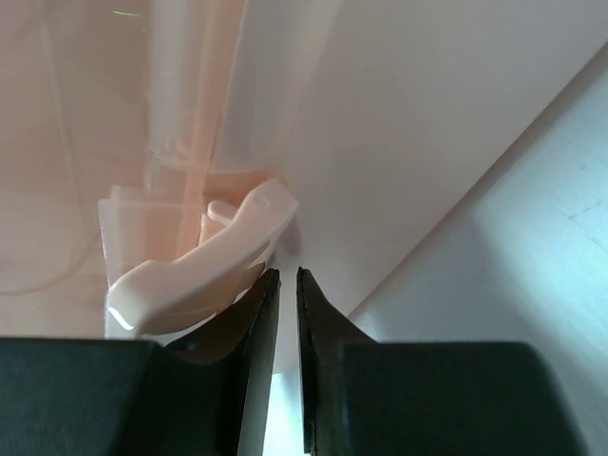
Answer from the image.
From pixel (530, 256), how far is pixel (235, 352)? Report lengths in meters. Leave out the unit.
0.109
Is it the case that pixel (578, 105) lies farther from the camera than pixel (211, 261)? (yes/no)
Yes.
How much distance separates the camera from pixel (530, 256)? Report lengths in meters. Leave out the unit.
0.126
